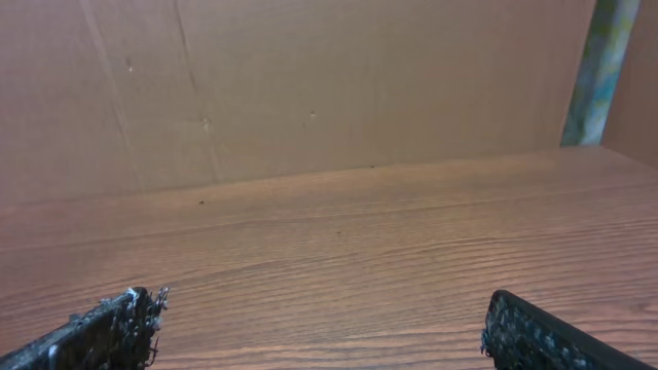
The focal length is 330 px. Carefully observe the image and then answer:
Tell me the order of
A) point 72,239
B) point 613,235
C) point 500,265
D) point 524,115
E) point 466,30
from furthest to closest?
point 524,115 → point 466,30 → point 72,239 → point 613,235 → point 500,265

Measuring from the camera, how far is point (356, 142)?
0.62 meters

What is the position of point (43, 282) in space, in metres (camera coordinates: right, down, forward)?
(-0.353, 0.124, 0.414)

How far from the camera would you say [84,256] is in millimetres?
457

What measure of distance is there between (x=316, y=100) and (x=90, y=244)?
414 mm

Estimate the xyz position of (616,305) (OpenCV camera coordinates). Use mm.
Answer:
(264, 111, 301)

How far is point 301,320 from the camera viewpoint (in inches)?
12.70

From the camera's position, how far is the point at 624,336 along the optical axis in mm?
273

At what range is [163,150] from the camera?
0.61 metres

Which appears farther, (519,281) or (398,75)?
(398,75)

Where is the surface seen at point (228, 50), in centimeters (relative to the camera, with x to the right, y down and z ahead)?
(-16.0, -21.7, 54.6)

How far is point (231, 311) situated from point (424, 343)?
0.19m

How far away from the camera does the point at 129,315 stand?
0.08m

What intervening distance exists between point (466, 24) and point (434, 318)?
1.541ft

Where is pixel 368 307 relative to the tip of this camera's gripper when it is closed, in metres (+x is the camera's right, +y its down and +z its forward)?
(0.042, 0.088, 0.233)

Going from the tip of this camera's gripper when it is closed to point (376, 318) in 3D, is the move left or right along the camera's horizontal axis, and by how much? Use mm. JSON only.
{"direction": "right", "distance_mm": 48}

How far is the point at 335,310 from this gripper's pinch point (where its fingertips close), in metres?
0.25

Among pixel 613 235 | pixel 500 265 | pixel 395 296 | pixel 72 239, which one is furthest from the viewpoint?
pixel 72 239

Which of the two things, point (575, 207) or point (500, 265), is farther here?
point (575, 207)

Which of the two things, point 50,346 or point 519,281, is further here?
point 519,281

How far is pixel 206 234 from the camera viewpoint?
475 mm

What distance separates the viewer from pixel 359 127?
607 mm

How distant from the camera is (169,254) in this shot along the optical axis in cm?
44.2

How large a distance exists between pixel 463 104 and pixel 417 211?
246 millimetres

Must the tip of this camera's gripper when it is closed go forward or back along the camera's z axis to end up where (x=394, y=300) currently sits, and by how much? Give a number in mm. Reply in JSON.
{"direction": "forward", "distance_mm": 238}

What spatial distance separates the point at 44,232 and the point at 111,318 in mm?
610

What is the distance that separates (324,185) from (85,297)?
0.36m
